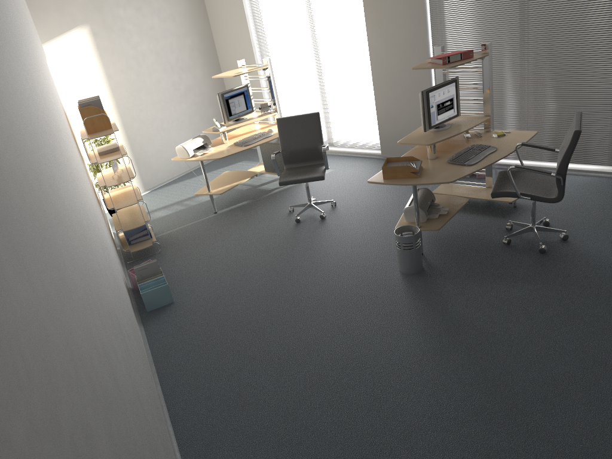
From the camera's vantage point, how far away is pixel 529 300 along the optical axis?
3894 mm

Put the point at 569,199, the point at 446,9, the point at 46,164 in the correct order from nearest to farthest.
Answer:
the point at 46,164
the point at 569,199
the point at 446,9

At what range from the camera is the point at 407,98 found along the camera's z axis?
6.54 meters

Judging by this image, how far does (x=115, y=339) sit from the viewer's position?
2132 millimetres

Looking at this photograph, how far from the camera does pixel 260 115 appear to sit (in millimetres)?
6852

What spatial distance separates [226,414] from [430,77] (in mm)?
4570

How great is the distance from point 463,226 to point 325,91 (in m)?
3.22

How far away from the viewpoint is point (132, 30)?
7.14 meters

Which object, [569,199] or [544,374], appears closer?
[544,374]

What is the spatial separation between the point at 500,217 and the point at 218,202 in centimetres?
345

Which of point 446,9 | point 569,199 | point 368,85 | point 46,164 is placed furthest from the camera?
point 368,85

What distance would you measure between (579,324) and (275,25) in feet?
18.6

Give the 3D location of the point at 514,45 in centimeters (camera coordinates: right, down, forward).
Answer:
(219, -192, 555)

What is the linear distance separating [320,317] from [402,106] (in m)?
3.49

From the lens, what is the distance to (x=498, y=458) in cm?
277

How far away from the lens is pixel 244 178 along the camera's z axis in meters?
6.61

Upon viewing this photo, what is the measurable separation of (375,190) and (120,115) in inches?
143

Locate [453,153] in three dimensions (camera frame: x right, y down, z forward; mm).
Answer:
(1338, -692, 4813)

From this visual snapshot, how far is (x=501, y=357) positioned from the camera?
11.2 feet

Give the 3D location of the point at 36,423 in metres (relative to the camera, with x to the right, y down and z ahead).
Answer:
(-0.36, 0.26, 0.71)

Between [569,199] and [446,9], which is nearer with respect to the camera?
[569,199]

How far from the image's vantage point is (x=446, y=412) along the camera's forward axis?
3106mm

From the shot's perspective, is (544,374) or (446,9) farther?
(446,9)
